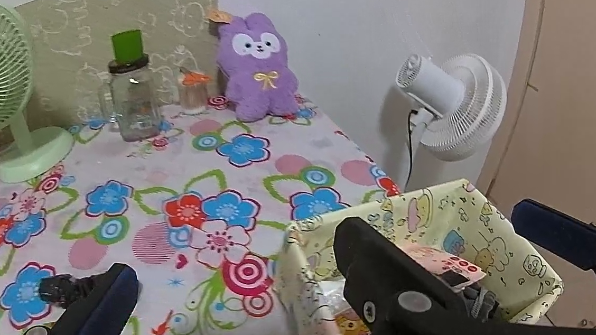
(1) need width of the purple plush toy
(1) 3.0in
(2) 4.9in
(3) 1.8in
Solution: (2) 4.9in
(2) Need the closer of the purple plush toy and the green lid to the camera.
(1) the green lid
(2) the purple plush toy
Solution: (1) the green lid
(3) Could you work out the distance between the green lid @ (127, 45) and the purple plush toy @ (262, 85)?
(1) 4.5in
(2) 43.4in
(3) 9.6in
(4) 20.4in
Solution: (3) 9.6in
